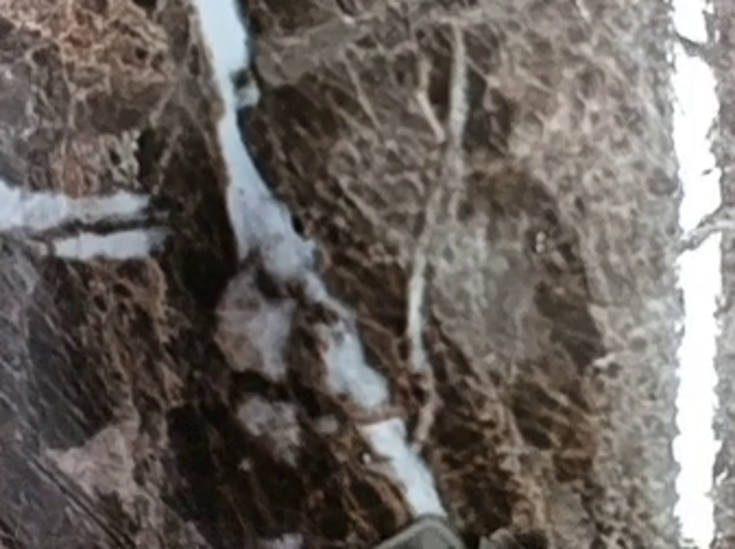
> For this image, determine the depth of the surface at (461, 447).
Roughly 9.8cm from the viewpoint.
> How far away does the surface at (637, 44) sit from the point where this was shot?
I'd estimate 8.3cm.
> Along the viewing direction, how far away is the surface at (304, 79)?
Its depth is about 8.9cm.
